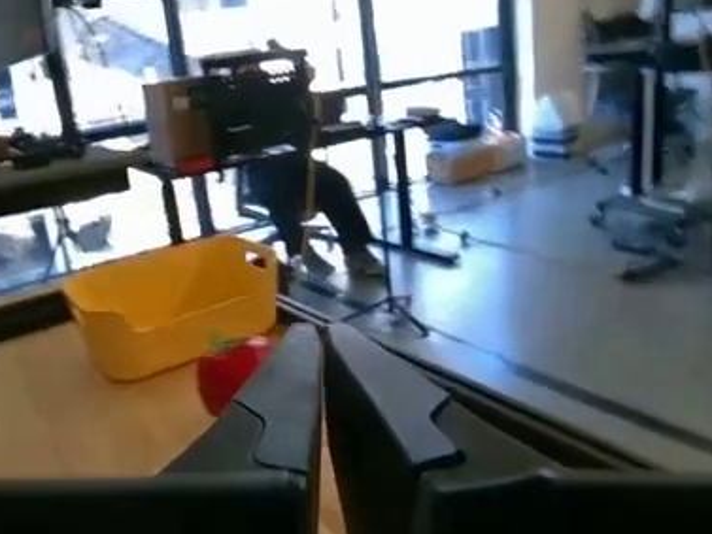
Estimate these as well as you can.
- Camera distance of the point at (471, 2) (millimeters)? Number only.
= 5035
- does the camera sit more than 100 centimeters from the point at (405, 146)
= Yes
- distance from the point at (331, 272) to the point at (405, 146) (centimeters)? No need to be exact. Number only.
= 81
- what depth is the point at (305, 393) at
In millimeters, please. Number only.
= 76
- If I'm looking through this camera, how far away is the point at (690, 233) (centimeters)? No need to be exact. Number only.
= 329
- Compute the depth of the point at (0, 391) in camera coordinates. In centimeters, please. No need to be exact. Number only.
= 55
